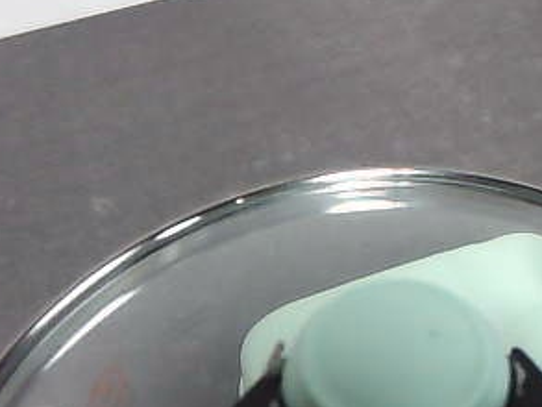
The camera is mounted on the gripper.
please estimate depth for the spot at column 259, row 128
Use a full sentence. The estimated depth of the spot at column 259, row 128 from the camera is 574 millimeters.
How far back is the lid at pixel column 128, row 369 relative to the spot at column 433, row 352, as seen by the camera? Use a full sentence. Subtracting the depth of the spot at column 433, row 352 from that of the lid at pixel column 128, row 369 gives 63 millimeters.
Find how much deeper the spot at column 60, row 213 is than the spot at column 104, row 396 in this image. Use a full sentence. The depth gap between the spot at column 104, row 396 and the farther spot at column 60, row 213 is 382 millimeters.
